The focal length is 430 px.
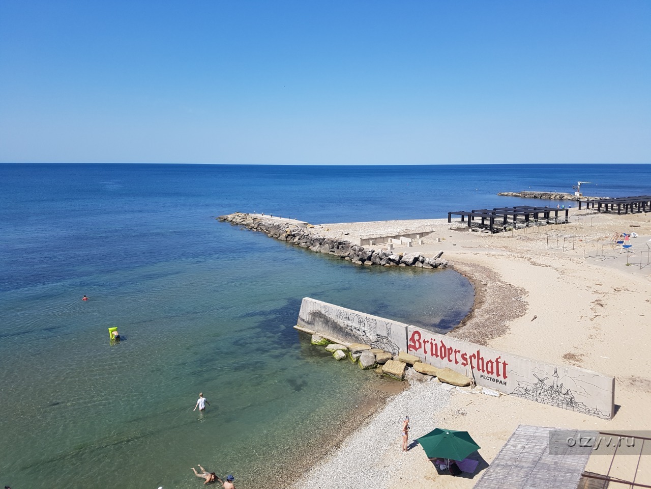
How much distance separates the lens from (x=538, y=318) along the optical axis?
88.3 feet

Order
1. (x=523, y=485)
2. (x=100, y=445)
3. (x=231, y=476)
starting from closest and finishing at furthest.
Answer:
(x=523, y=485), (x=231, y=476), (x=100, y=445)

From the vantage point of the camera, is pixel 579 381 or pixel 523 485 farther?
pixel 579 381

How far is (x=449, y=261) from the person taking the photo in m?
45.0

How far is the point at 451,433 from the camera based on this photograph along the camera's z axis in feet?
47.9

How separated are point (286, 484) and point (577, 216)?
74674 millimetres

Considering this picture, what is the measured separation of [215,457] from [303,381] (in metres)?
6.31

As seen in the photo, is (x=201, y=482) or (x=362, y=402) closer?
(x=201, y=482)

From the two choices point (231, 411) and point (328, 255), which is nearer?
point (231, 411)

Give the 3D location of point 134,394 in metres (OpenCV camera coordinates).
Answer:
(-9.30, 7.25, 20.78)

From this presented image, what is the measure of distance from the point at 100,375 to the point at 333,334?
42.5ft

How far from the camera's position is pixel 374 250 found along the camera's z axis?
47.8m

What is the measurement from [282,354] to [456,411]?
34.7 feet

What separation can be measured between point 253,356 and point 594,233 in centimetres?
5187

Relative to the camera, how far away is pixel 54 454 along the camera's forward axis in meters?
16.6

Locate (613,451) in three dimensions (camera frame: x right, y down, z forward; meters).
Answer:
(9.53, 6.84, 14.16)

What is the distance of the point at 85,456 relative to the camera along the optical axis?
16.5 metres

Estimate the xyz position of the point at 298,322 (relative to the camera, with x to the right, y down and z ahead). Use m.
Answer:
(-1.77, 5.18, 28.41)

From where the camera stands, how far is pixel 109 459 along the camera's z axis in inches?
641

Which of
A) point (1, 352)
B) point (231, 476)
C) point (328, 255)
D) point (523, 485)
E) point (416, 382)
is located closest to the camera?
point (523, 485)

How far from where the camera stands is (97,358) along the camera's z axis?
24.4m

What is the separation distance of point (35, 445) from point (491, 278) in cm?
3360

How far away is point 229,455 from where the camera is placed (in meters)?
16.3
